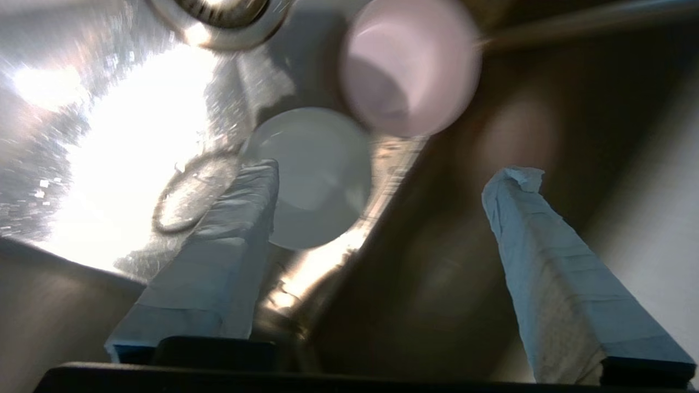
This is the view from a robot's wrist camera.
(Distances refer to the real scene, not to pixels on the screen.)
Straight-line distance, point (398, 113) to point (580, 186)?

7.6 inches

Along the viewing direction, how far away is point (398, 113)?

14.5 inches

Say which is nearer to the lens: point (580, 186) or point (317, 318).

point (580, 186)

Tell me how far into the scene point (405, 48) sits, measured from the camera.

14.3 inches

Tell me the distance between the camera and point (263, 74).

13.3 inches

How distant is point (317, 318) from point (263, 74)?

10.3 inches

